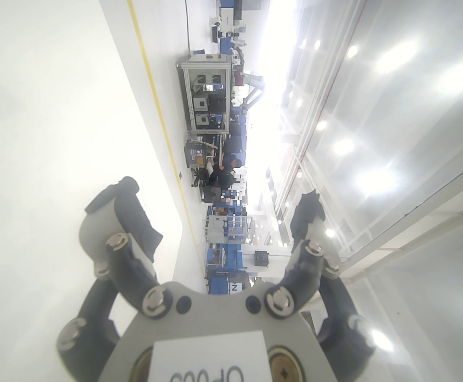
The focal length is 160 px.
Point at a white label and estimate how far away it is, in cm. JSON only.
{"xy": [222, 357], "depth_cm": 4.4}
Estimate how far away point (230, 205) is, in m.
6.922
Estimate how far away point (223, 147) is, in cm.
373.7
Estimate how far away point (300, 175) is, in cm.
604.6
